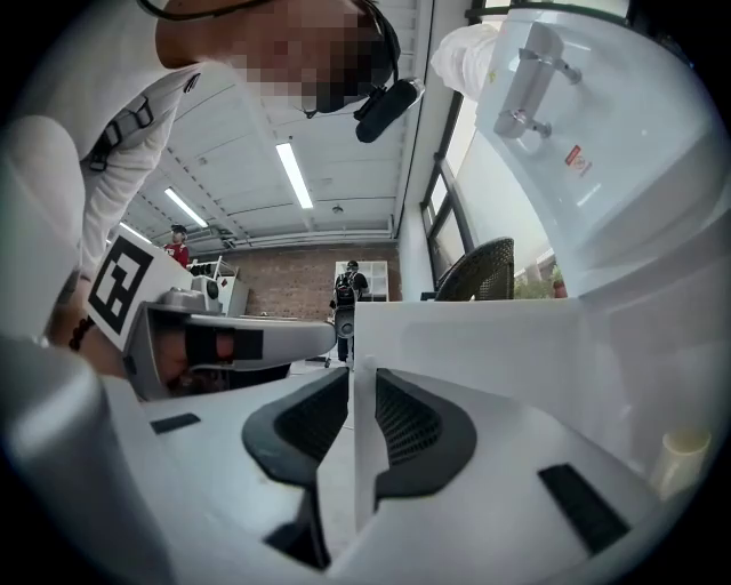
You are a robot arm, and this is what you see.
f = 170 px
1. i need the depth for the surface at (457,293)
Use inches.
Its depth is about 14.3 in.
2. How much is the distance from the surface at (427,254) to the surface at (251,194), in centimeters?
approx 321.1 cm
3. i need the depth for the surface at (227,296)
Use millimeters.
2869 mm.
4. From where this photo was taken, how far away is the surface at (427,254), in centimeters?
It's roughly 232.1 cm from the lens.
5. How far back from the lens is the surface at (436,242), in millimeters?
About 2302 mm.
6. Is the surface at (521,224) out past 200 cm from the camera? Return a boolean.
false
